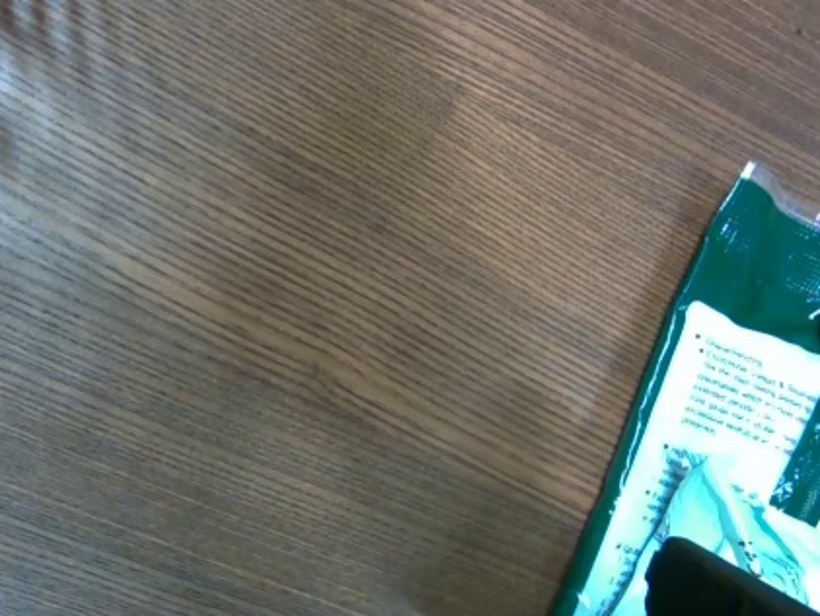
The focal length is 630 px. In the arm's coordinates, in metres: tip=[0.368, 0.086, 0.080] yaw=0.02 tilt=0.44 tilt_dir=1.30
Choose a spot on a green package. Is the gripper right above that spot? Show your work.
Green package: at (793, 386)
Going straight down, the gripper lands at: (278, 453)
Gap right in the picture ≈ 0.165 m
Gap up in the picture ≈ 0.021 m
Picture right, in the arm's axes = (cos(yaw), sin(yaw)) = (cos(0.02), sin(0.02)) = (1.000, 0.020)
Picture up, in the arm's axes = (-sin(yaw), cos(yaw)) = (-0.020, 1.000)
Move = gap right * picture right + gap up * picture up = 0.165 * (1.000, 0.020) + 0.021 * (-0.020, 1.000) = (0.165, 0.024) m
Goal = tip + move = (0.368, 0.086) + (0.165, 0.024) = (0.533, 0.110) m
Length of the move = sqrt(0.165^2 + 0.024^2) = 0.167 m
Lined up (within 0.02 m)? 0.167 >= 0.02, so no
